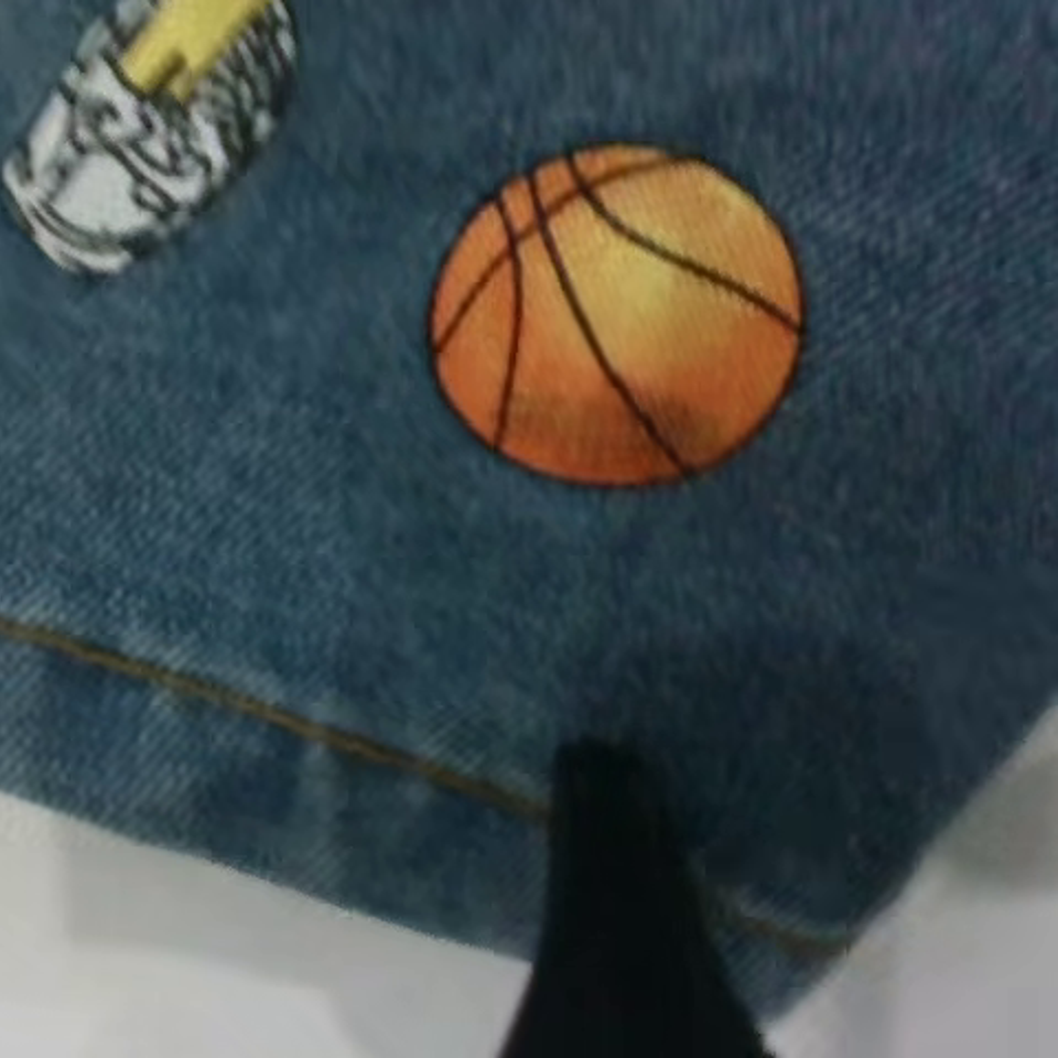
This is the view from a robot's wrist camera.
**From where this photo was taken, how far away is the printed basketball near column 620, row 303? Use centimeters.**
That's 11 centimeters.

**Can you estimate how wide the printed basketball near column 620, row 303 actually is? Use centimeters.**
Around 3 centimeters across.

